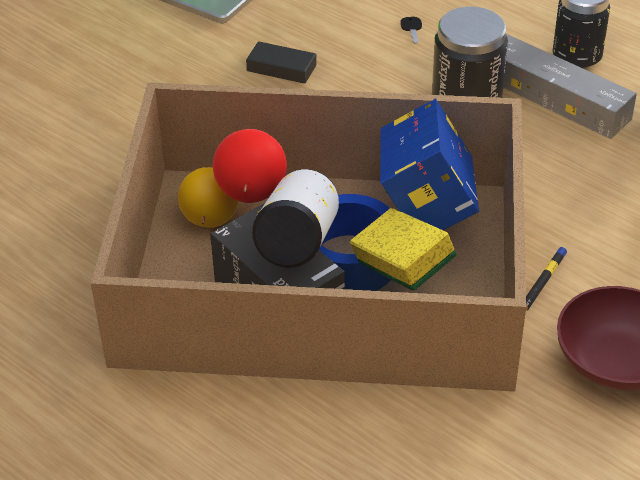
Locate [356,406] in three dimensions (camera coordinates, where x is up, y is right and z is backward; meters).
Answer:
(-0.159, 0.035, -1.335)

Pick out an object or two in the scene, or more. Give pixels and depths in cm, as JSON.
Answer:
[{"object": "sponge", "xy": [403, 248], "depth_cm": 133.9}, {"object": "jar", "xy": [470, 53], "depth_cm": 156.9}]

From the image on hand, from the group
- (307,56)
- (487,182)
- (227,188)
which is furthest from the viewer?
(307,56)

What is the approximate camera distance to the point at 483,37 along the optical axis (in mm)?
1571

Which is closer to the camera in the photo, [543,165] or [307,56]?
[543,165]

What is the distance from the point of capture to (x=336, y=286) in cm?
136.5

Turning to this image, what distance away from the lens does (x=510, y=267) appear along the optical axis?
1358 millimetres

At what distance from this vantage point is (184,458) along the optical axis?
129.4 centimetres

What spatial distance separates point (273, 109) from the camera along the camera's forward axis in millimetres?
1501

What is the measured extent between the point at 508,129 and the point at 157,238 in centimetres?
39.4

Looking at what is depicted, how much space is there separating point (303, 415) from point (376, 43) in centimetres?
59.4

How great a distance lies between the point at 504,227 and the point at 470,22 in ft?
0.84

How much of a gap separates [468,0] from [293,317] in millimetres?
674

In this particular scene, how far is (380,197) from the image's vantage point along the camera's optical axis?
1.54 m

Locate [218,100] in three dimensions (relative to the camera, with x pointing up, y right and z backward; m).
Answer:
(0.150, -0.109, -1.499)

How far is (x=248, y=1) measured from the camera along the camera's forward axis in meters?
1.81

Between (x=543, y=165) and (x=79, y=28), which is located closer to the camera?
(x=543, y=165)

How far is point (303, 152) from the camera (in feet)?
5.05
